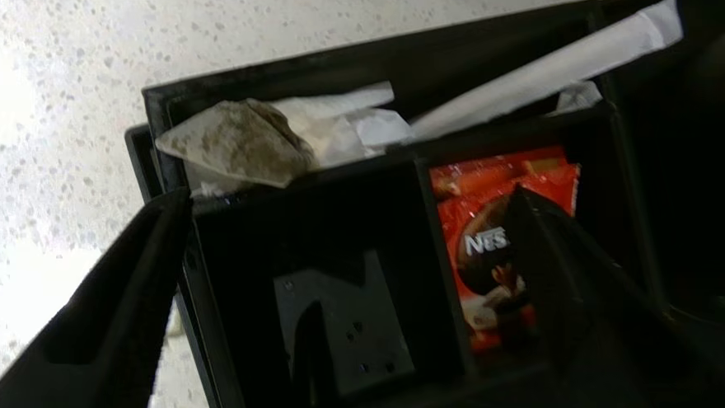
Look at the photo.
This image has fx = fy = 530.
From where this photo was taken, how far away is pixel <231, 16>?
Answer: Around 0.254 m.
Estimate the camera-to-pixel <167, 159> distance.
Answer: Maybe 0.148 m.
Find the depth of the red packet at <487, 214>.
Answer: Estimated at 0.202 m.
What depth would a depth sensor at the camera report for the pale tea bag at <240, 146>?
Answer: The pale tea bag at <240, 146> sits about 0.143 m away.
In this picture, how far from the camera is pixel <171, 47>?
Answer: Roughly 0.243 m from the viewpoint.
